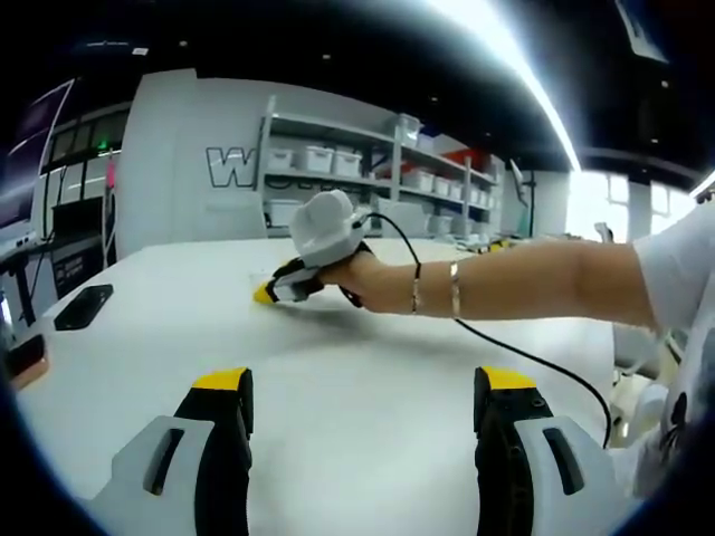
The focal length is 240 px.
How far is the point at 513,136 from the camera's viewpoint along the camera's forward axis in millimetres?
3606

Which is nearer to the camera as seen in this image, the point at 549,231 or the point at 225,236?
the point at 225,236

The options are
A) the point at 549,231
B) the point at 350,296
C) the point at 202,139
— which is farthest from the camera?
the point at 549,231

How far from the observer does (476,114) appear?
10.600ft

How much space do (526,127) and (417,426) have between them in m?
5.19

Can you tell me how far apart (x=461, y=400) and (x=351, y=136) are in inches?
115.18

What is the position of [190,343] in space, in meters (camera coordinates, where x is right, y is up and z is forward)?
(-0.194, -0.083, 0.206)

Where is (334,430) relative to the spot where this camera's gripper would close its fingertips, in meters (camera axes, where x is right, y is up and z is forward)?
(-0.016, -0.062, 0.012)

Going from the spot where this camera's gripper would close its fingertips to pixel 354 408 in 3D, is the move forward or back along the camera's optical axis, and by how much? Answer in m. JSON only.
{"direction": "forward", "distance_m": 0.036}

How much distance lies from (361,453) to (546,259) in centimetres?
22.9

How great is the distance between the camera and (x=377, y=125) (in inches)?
122.77

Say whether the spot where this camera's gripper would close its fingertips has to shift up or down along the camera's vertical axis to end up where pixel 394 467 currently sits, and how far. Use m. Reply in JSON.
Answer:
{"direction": "down", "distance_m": 0.071}

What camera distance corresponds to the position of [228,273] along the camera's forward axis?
49.1 cm

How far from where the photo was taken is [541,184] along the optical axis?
4129 mm

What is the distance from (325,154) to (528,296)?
99.22 inches

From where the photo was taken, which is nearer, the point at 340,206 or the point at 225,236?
the point at 340,206

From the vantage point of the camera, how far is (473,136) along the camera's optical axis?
3.92 metres

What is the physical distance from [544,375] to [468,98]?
13.977 ft

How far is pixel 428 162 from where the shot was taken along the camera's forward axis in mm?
3302

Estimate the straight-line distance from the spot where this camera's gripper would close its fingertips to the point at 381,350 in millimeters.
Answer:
132

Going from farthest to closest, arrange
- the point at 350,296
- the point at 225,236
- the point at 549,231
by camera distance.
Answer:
the point at 549,231 > the point at 225,236 > the point at 350,296

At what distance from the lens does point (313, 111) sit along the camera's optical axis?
2621 mm

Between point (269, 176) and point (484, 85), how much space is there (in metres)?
3.35

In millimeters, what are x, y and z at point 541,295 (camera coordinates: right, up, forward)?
(174, -25, 179)

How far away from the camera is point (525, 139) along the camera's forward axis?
3.53m

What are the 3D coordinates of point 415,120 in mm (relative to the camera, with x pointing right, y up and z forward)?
(756, 2123, 2803)

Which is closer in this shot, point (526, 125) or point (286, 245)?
point (286, 245)
